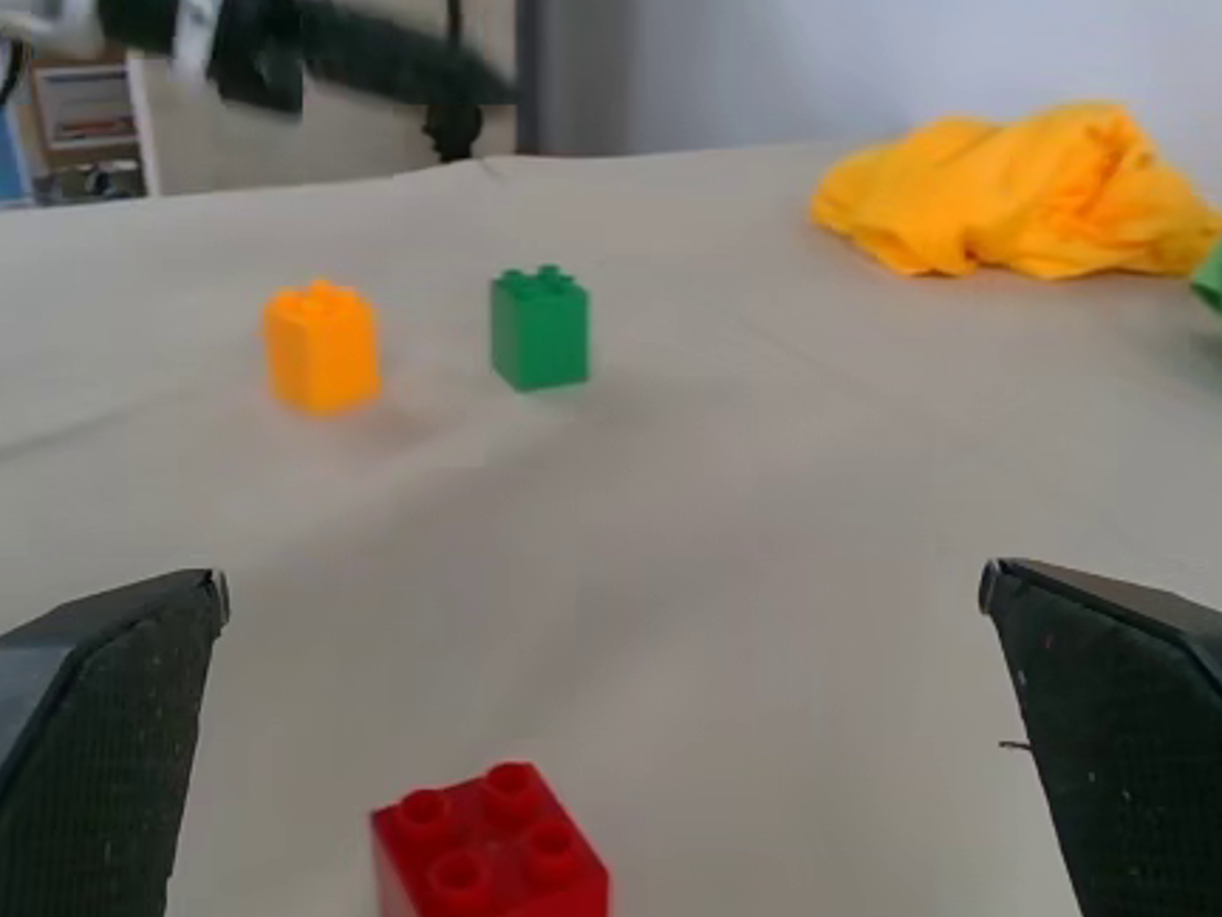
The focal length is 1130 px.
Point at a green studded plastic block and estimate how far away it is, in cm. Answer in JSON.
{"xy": [538, 307], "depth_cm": 44.3}
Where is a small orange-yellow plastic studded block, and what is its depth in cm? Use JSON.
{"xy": [321, 329], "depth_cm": 41.8}
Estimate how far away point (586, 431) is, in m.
0.421
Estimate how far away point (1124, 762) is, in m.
0.081
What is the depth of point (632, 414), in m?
0.435
